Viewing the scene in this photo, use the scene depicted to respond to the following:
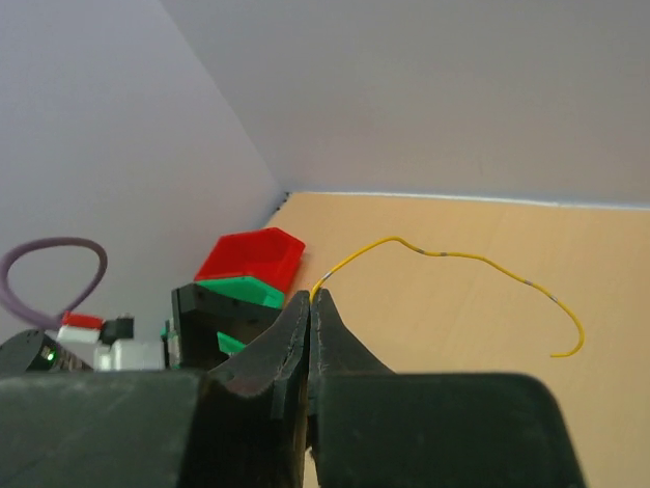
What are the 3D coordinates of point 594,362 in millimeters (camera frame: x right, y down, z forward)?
(296, 131, 443)

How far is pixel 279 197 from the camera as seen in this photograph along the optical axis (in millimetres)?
1022

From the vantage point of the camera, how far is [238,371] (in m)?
0.08

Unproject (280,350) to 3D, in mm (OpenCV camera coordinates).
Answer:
(-10, 23, 90)

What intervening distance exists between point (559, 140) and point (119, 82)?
0.72 meters

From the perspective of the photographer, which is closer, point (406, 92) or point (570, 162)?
point (570, 162)

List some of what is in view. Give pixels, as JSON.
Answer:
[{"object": "yellow wire", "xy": [460, 254]}]

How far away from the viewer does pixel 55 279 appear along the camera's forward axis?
2.218 feet

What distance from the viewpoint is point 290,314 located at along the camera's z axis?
11.6 centimetres

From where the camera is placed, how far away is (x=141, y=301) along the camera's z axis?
30.99 inches

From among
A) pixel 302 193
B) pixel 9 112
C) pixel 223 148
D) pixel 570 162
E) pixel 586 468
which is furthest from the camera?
pixel 302 193

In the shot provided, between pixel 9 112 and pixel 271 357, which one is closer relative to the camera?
pixel 271 357

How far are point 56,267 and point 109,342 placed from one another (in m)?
0.57

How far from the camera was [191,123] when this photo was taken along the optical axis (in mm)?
828

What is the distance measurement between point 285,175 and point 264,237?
24.9 cm

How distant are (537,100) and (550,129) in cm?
4.6

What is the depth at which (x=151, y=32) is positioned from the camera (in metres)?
0.75

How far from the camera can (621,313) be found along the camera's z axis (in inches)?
18.43
